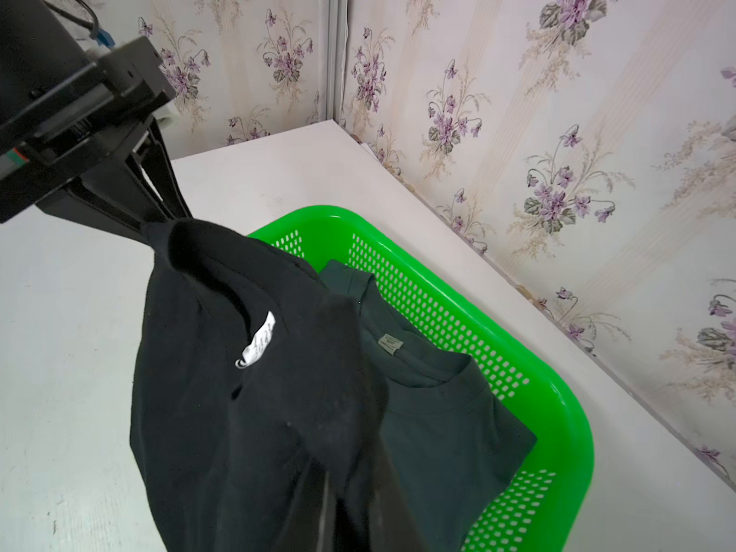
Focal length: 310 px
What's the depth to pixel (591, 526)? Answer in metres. Approx. 0.325 m.
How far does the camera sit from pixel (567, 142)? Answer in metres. Approx. 0.407 m.
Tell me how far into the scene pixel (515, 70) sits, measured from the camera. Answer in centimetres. Approx. 42.3 cm.
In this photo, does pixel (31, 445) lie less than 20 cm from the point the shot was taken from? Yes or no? No.
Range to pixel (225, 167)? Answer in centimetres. Approx. 57.5 cm.
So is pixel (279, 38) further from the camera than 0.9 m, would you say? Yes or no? No.
